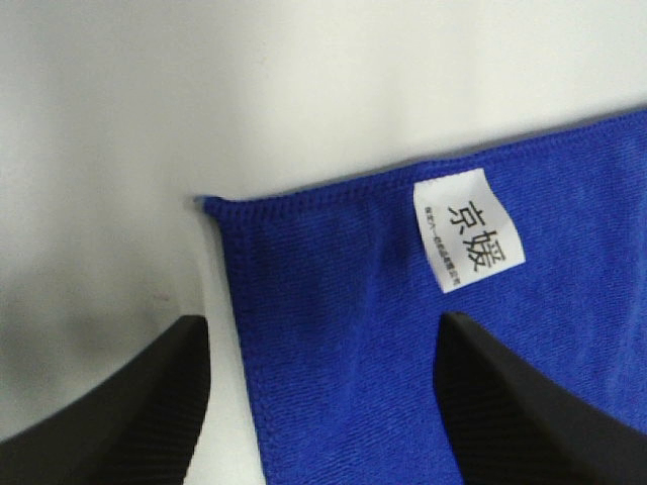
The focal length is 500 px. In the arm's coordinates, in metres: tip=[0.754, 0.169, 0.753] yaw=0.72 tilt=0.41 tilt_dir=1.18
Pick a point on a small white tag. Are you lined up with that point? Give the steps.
Small white tag: at (467, 230)
Going straight down, the gripper lands at: (297, 324)
Gap right in the image ≈ 0.049 m
Gap up in the image ≈ 0.025 m
Image right, in the arm's axes = (cos(yaw), sin(yaw)) = (cos(0.72), sin(0.72)) = (0.752, 0.659)
Image up, in the arm's axes = (-sin(yaw), cos(yaw)) = (-0.659, 0.752)
Move = gap right * image right + gap up * image up = 0.049 * (0.752, 0.659) + 0.025 * (-0.659, 0.752) = (0.020, 0.051) m
New position = tip + move = (0.754, 0.169) + (0.020, 0.051) = (0.774, 0.220) m
Length of the move = sqrt(0.020^2 + 0.051^2) = 0.055 m
Lined up (within 0.02 m)? 0.055 >= 0.02, so no
